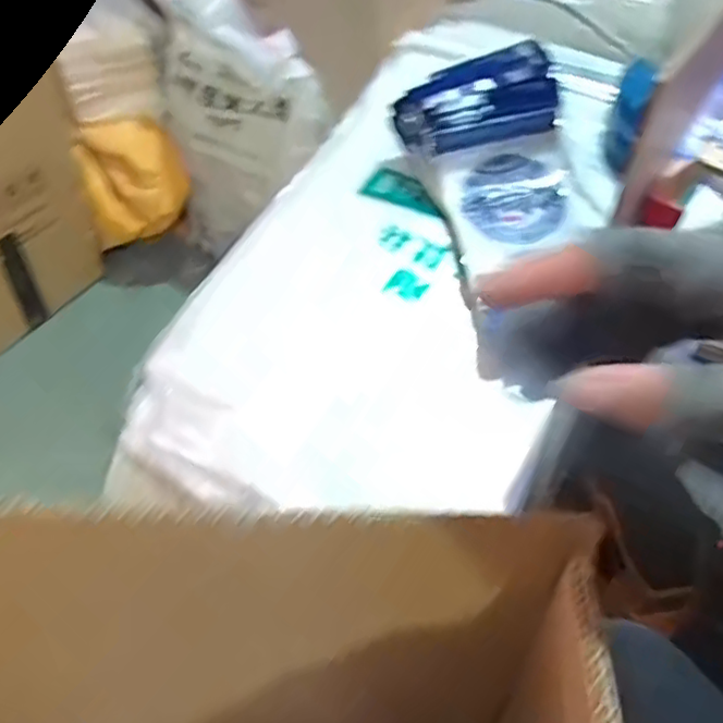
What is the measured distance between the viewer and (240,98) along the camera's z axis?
3.784 feet

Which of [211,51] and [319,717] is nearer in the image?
[319,717]

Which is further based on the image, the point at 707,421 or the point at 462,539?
the point at 462,539

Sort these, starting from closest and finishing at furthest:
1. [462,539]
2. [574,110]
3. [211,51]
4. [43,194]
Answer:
1. [462,539]
2. [574,110]
3. [211,51]
4. [43,194]

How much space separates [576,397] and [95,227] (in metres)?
1.275

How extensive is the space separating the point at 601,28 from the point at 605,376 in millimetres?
1078

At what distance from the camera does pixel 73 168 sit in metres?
1.263

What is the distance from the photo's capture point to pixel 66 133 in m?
1.242

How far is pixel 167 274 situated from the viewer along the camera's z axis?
1444 mm

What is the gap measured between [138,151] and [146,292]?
0.287 m

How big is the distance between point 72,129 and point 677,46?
106.2cm

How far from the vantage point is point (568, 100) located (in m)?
0.965

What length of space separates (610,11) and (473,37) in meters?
0.246

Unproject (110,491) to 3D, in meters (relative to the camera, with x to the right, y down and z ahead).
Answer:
(-0.311, 0.161, 0.853)

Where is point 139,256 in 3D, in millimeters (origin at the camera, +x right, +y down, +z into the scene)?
(-450, -213, 1398)

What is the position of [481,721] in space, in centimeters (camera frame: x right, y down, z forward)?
(8.7, 25.9, 49.6)

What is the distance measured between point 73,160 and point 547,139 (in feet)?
2.875

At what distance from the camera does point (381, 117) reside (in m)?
0.966

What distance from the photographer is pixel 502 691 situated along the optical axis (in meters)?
0.491

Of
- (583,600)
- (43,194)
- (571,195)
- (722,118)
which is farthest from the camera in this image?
(43,194)

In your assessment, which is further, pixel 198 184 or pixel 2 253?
pixel 198 184

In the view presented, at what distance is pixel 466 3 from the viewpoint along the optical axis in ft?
4.093

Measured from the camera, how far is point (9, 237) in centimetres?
117.6
